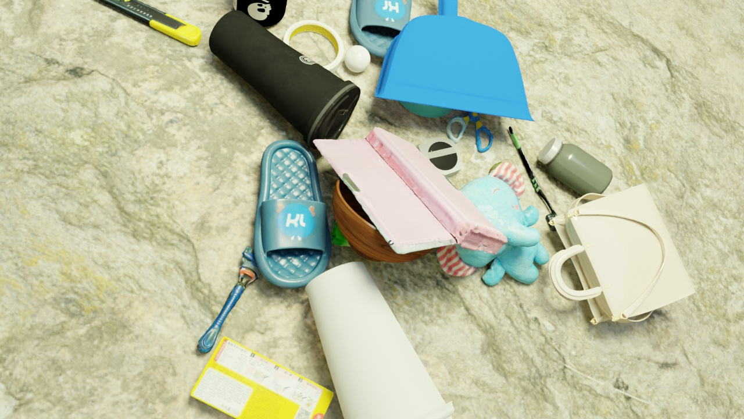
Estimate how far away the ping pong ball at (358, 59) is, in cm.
82.5
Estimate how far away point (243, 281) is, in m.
0.654
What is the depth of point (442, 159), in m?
0.808
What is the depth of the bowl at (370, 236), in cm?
67.4
